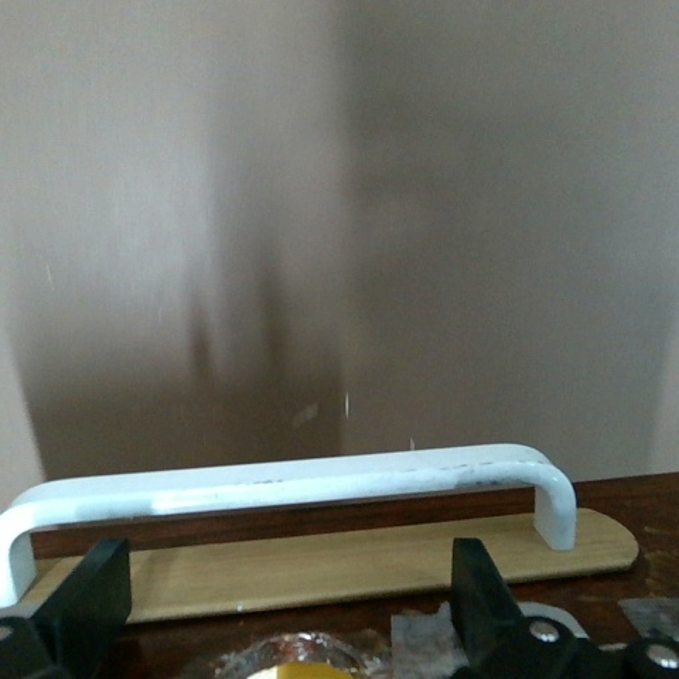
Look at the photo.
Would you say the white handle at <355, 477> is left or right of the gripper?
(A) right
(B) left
(A)
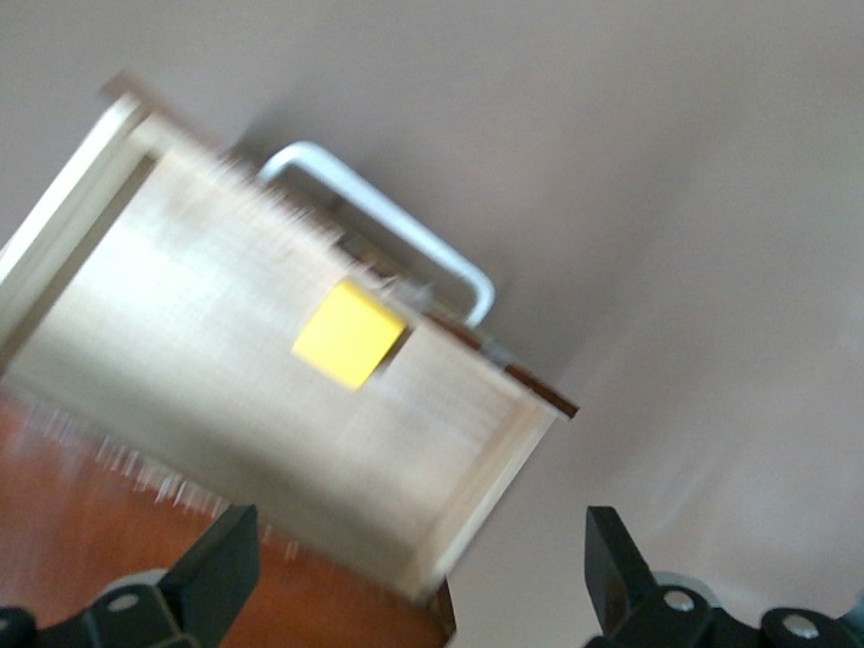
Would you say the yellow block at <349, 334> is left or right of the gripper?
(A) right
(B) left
(B)
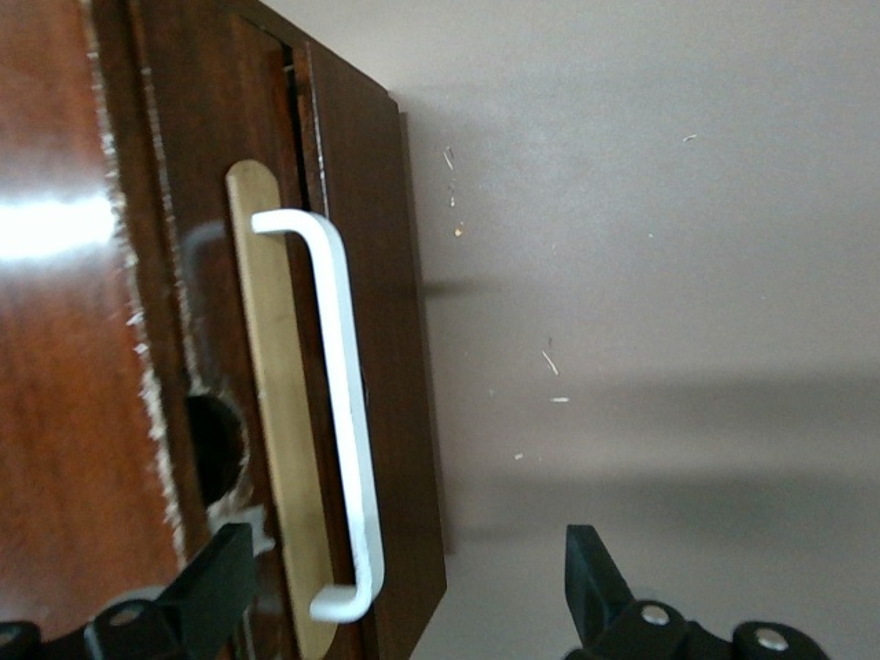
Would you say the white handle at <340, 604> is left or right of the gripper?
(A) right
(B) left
(B)
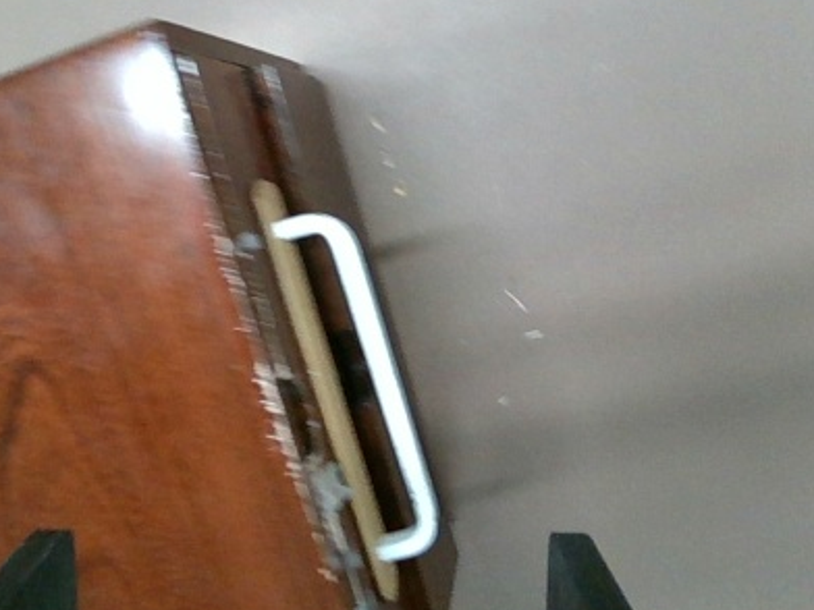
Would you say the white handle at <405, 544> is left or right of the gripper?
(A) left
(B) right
(B)
